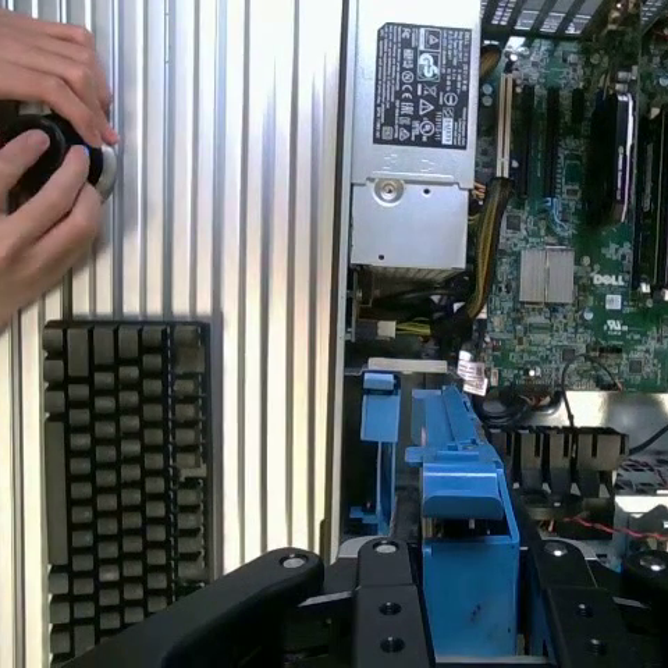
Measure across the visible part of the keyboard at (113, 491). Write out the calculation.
True size: about 12.3 cm
Edges: (47, 493), (211, 490)
Size in the image = sqrt((211 - 47)^2 + (493 - 490)^2) = 164 px
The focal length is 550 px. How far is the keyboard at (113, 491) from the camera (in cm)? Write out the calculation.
Distance from the camera = focal length * true size / size in the image = 550 * 12.3 / 164 = 41.2 cm
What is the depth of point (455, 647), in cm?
11.3
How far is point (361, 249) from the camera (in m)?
0.296
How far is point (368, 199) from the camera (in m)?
0.294
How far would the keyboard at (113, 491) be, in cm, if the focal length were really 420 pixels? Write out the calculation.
Distance from the camera = focal length * true size / size in the image = 420 * 12.3 / 164 = 31.5 cm
